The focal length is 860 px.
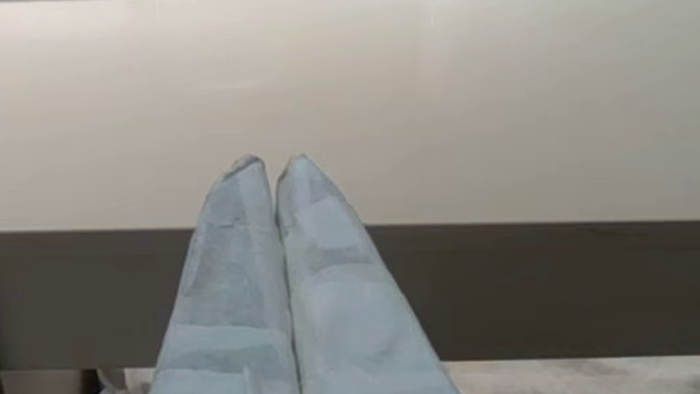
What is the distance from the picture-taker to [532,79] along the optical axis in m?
0.475

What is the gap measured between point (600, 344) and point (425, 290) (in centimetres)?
10.1

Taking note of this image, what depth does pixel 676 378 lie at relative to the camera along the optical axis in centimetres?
73.5

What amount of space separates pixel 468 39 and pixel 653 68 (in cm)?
9.7

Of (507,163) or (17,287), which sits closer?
(17,287)

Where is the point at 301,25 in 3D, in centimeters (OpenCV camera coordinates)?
(-3.0, -9.8, 50.1)

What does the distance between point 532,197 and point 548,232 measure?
18 millimetres

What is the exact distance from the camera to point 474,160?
0.414 m

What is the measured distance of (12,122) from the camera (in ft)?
1.334

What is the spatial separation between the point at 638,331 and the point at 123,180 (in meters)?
0.257

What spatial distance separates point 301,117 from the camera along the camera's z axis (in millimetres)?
429

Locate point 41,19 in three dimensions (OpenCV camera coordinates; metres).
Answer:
(-0.180, -0.105, 0.485)

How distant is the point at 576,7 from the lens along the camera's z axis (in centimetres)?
54.1

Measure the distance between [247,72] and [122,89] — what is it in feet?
0.221

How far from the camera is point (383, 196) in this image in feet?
1.268

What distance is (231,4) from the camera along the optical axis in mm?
515

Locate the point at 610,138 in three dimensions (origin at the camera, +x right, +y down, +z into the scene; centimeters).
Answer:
(12.1, -2.7, 43.9)

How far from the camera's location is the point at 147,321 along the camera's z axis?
394 mm

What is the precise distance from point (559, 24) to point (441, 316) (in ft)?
0.667
